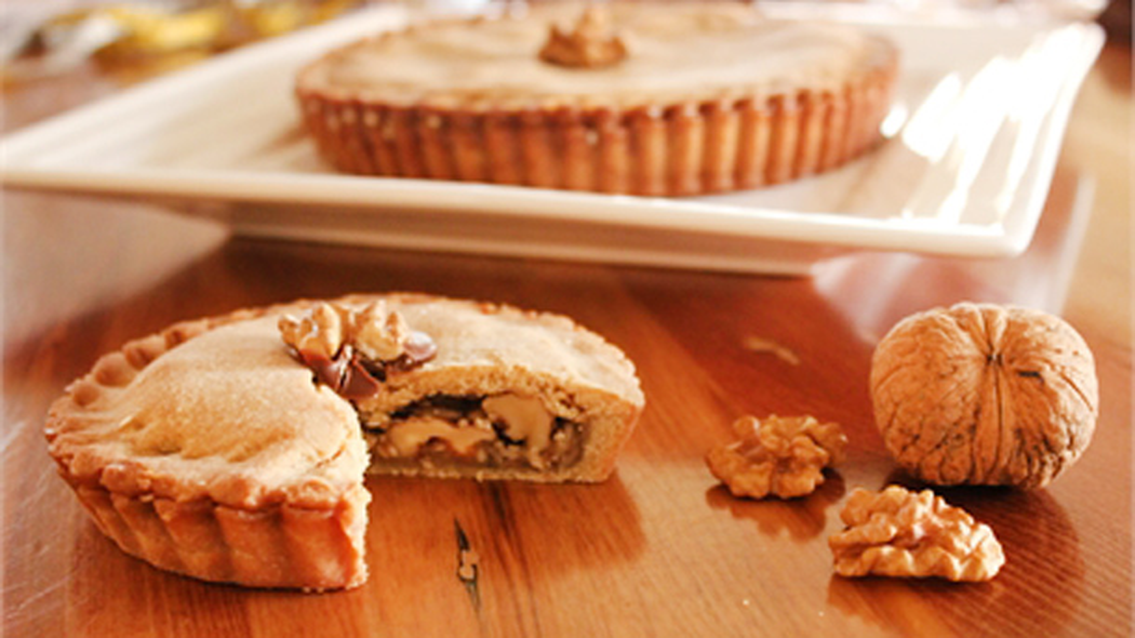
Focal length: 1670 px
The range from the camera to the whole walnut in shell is 28 cm.
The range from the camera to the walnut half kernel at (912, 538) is 27 cm.
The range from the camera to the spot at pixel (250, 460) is 27 cm.
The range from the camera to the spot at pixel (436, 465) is 30 cm.
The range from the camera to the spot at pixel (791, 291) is 37 cm.
